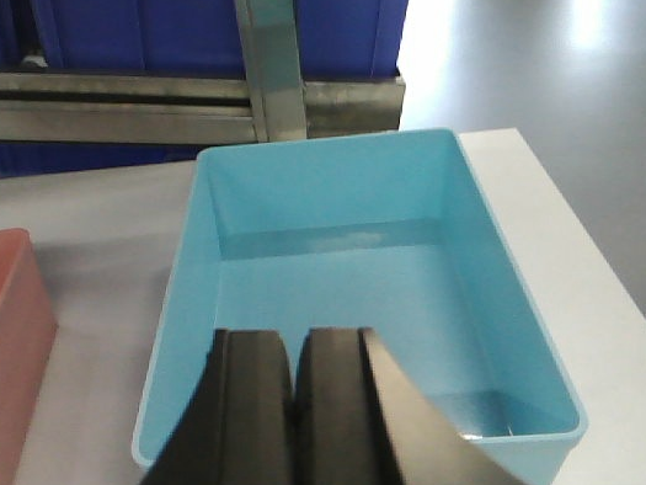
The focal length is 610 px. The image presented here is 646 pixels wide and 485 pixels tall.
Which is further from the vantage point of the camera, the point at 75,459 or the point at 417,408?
the point at 75,459

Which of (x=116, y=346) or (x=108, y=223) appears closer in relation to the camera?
(x=116, y=346)

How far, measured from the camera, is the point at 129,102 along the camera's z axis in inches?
29.39

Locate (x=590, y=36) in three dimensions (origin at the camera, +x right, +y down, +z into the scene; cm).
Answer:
(121.1, -94.0, 278.1)

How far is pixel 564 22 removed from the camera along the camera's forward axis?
2.925 m

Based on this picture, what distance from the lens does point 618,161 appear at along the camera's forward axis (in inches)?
81.03

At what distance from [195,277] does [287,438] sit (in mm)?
413

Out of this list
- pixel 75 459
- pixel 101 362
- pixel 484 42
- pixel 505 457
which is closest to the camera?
pixel 505 457

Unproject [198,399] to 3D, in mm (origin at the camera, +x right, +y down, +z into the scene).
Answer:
(-18, 23, 91)

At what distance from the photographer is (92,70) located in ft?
2.437

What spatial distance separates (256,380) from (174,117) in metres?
0.677

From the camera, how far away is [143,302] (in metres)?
0.563

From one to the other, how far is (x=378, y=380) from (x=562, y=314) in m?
0.472

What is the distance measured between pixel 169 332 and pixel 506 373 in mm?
237

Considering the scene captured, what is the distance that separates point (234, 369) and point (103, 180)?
26.70 inches

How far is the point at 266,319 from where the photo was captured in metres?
0.539

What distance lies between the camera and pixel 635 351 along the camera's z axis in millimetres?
491

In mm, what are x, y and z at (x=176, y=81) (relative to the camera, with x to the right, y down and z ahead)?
(-182, -200, 739)

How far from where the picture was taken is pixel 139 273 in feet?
1.946

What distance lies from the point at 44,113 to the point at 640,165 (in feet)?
6.238

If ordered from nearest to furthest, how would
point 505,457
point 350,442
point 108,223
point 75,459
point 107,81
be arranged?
point 350,442 → point 505,457 → point 75,459 → point 108,223 → point 107,81

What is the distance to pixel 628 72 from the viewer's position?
2493 millimetres

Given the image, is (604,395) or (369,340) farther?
(604,395)
